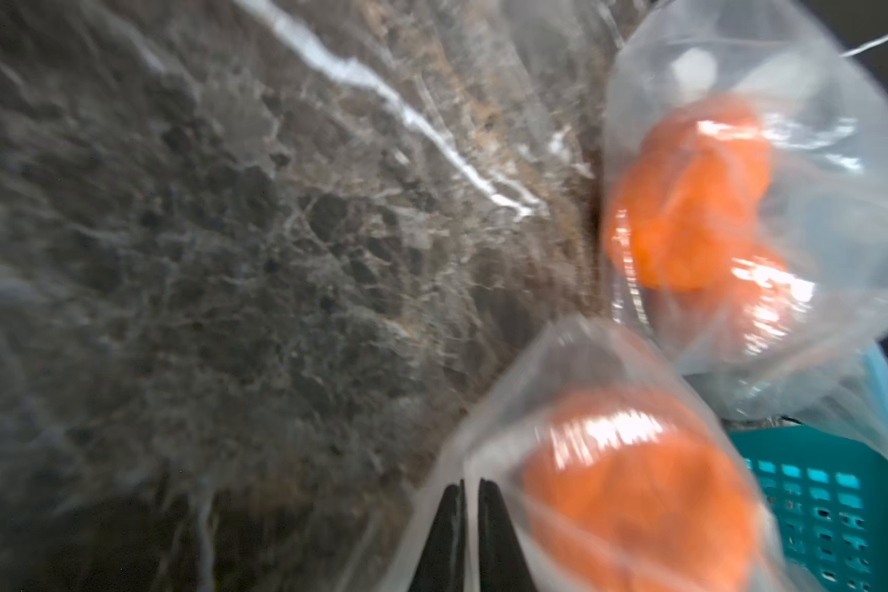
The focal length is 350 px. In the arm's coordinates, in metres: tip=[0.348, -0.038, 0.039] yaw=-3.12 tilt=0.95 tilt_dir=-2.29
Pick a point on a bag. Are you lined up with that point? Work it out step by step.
Bag: at (780, 293)
Spot straight below the gripper: (420, 479)
Gap right in the image ≈ 0.145 m
Gap up in the image ≈ 0.064 m
Image right, in the arm's axes = (cos(yaw), sin(yaw)) = (cos(-3.12), sin(-3.12)) = (-1.000, -0.022)
Image up, in the arm's axes = (-sin(yaw), cos(yaw)) = (0.022, -1.000)
Move = gap right × image right + gap up × image up = 0.145 × (-1.000, -0.022) + 0.064 × (0.022, -1.000) = (-0.144, -0.067) m
Goal = tip + move = (0.348, -0.038) + (-0.144, -0.067) = (0.204, -0.105) m
Distance to move = √((-0.144)² + (-0.067)²) = 0.159 m
Lined up (within 0.02 m)? 0.159 ≥ 0.02, so no
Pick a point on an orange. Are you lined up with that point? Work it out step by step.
Orange: at (687, 194)
Spot straight below the gripper: (420, 479)
Gap right in the image ≈ 0.112 m
Gap up in the image ≈ 0.108 m
Image right, in the arm's axes = (cos(yaw), sin(yaw)) = (cos(-3.12), sin(-3.12)) = (-1.000, -0.022)
Image up, in the arm's axes = (-sin(yaw), cos(yaw)) = (0.022, -1.000)
Move = gap right × image right + gap up × image up = 0.112 × (-1.000, -0.022) + 0.108 × (0.022, -1.000) = (-0.110, -0.110) m
Goal = tip + move = (0.348, -0.038) + (-0.110, -0.110) = (0.238, -0.148) m
Distance to move = √((-0.110)² + (-0.110)²) = 0.156 m
Lined up (within 0.02 m)? 0.156 ≥ 0.02, so no
